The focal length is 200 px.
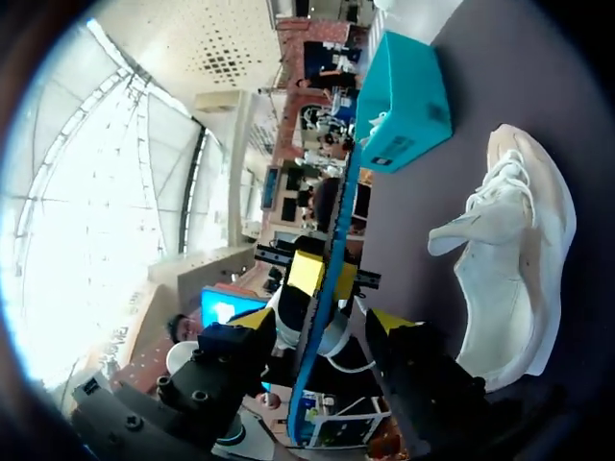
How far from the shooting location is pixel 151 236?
16.689ft

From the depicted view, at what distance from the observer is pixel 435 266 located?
35.2 centimetres

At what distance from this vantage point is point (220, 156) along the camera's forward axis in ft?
21.836

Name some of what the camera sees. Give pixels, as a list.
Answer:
- white shoe (519, 260)

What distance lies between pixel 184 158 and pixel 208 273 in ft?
14.706

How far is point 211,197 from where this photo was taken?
688.5cm

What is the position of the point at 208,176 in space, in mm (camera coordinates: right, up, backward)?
(-4375, 2301, -6665)

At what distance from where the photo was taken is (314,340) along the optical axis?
2.99 inches

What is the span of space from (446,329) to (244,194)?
808.5 cm

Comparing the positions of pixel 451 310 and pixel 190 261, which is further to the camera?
pixel 190 261

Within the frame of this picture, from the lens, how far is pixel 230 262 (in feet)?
23.077

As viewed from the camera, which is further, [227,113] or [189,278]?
[227,113]

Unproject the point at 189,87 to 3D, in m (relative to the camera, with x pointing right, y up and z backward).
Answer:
(-4.712, 5.292, -4.565)

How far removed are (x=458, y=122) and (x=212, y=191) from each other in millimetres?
8080

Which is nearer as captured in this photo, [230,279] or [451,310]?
[451,310]

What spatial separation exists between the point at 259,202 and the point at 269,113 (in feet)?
11.060

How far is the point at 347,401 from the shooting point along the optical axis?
1.534 meters

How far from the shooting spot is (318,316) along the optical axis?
0.075 m
